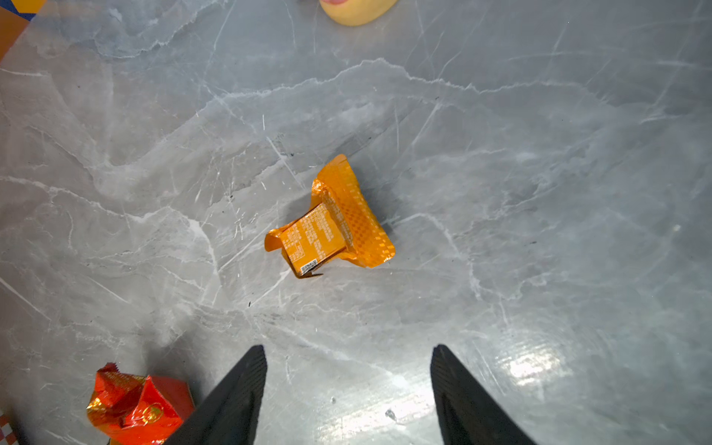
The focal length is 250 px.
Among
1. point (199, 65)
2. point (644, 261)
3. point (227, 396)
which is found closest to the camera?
point (227, 396)

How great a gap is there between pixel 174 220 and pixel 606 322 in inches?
12.38

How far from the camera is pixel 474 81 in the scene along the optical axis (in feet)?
0.512

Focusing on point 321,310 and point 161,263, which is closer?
point 321,310

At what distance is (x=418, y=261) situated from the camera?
0.163 metres

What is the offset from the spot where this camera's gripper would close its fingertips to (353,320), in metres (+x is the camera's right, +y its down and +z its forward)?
(0.005, 0.019, 0.081)

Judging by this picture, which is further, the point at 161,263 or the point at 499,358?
the point at 161,263

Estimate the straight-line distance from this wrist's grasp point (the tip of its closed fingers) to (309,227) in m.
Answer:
0.089

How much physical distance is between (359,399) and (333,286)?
74mm

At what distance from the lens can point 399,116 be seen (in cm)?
16.9

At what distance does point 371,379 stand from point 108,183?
30.6 cm

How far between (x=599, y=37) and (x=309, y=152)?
18.2cm

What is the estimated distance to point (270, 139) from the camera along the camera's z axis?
199 mm

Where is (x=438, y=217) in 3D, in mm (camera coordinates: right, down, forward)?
(59, 1, 160)

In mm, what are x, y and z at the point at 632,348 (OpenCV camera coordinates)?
(149, 65, 131)

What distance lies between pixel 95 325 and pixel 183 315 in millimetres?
120

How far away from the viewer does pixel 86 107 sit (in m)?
0.270

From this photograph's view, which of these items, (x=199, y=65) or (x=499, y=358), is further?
(x=199, y=65)

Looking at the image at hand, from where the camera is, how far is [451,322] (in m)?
0.157

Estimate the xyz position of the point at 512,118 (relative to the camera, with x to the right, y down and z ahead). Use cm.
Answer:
(9.8, -5.4, 14.9)

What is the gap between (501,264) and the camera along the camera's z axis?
0.149 m

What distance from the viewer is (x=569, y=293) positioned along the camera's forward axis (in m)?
0.139

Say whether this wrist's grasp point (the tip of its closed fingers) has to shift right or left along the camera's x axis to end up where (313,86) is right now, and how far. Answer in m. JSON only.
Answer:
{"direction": "left", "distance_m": 0.024}

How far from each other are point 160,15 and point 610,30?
0.350 meters

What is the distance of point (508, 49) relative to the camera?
0.151 m

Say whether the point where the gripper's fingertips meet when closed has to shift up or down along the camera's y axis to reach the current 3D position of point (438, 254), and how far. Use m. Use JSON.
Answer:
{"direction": "up", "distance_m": 0.027}

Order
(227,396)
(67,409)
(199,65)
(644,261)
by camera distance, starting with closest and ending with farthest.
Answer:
(227,396), (644,261), (199,65), (67,409)
